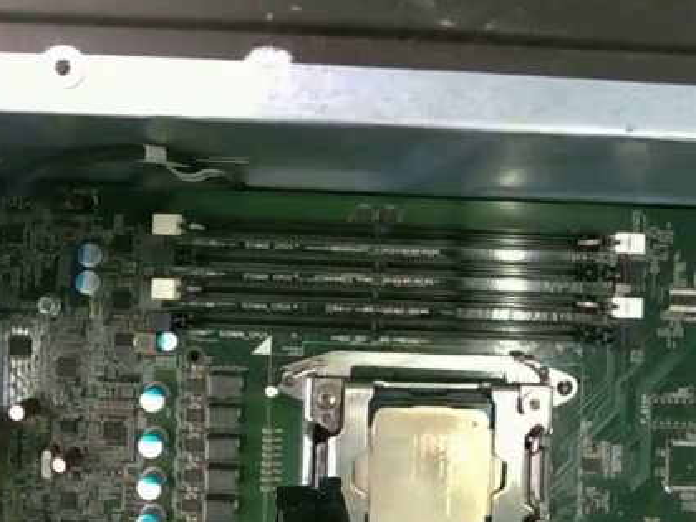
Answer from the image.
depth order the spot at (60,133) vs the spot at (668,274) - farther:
the spot at (668,274)
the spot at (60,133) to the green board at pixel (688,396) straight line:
22cm
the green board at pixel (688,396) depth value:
24cm
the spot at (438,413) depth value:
22cm
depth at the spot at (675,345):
24cm
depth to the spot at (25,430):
21cm
